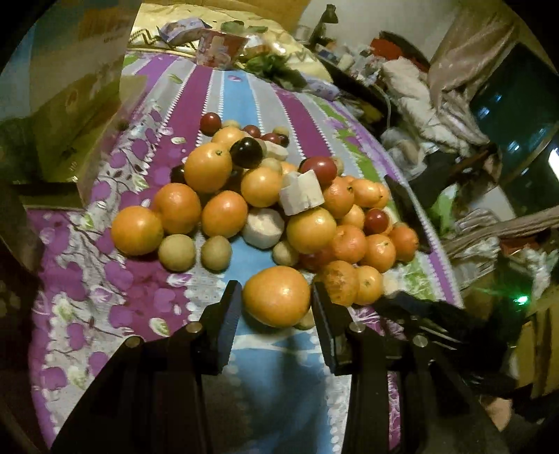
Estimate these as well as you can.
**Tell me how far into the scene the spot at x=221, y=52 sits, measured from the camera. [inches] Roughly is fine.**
About 14 in

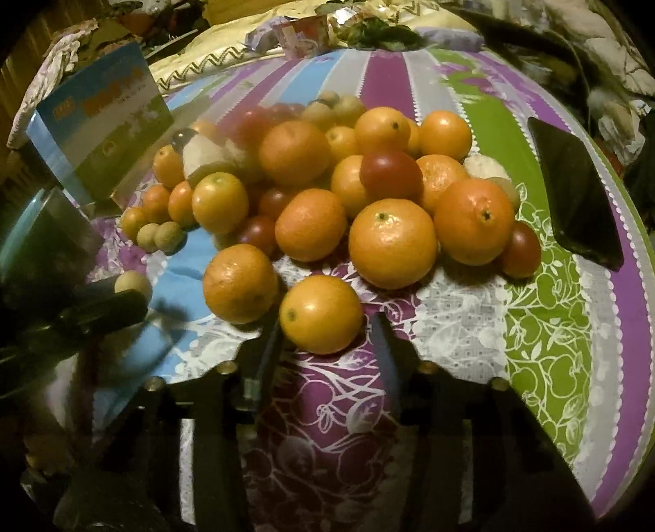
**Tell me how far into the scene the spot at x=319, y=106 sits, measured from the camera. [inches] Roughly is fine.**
About 6 in

